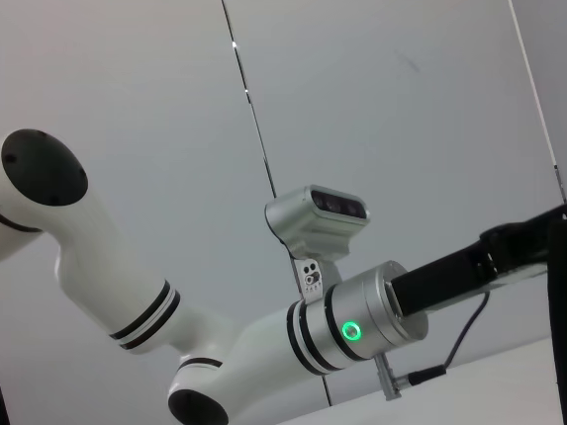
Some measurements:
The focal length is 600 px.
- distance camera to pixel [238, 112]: 33in
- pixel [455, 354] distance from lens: 33in
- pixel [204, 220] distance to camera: 32in
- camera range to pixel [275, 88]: 33in
